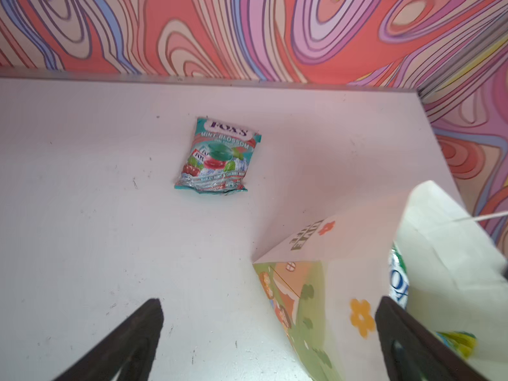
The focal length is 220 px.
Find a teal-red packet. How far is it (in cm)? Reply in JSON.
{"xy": [215, 169], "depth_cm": 40.4}
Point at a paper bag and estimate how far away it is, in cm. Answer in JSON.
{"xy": [324, 272], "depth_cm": 20.8}
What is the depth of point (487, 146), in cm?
58.9
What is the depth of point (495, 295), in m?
0.23
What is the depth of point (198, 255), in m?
0.38
